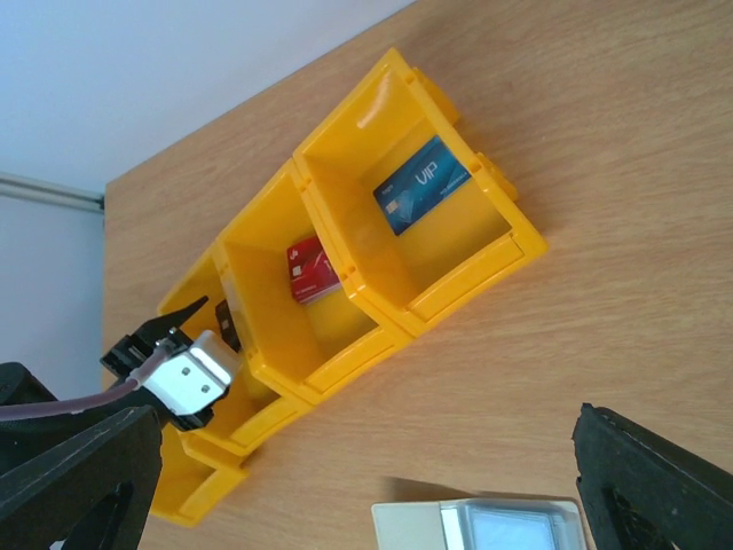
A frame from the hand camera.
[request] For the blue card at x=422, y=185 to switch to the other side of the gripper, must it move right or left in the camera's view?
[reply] left
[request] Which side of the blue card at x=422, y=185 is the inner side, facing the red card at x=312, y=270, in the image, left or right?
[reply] left
